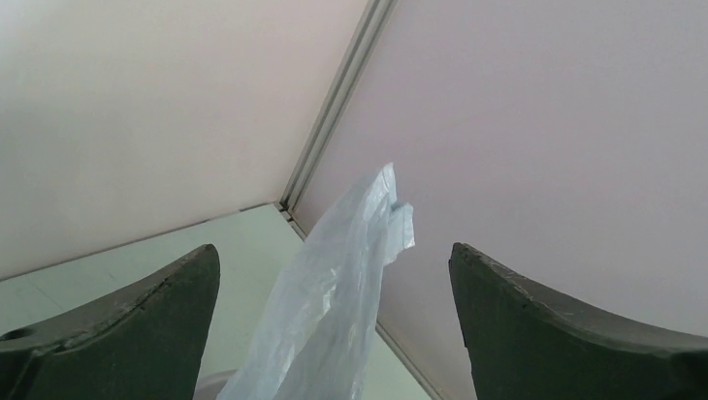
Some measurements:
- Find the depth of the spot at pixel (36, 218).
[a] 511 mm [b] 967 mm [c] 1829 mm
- [a]
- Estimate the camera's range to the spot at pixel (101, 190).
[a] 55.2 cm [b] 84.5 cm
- [a]
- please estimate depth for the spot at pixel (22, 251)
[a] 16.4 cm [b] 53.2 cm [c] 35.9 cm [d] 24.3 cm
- [b]
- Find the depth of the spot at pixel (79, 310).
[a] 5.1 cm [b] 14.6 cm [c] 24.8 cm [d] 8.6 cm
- [d]
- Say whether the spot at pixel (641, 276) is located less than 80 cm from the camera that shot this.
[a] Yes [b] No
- [a]
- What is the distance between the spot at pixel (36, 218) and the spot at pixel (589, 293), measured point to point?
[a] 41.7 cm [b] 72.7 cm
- [b]
